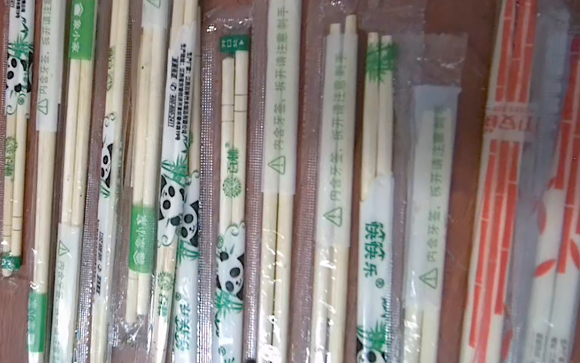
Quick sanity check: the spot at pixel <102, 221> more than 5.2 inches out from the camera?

yes

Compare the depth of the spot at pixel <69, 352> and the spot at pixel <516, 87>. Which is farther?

My answer is the spot at pixel <69, 352>.

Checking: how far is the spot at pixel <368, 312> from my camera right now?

Roughly 7.5 inches from the viewpoint.

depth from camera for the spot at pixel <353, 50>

It's roughly 7.3 inches from the lens.

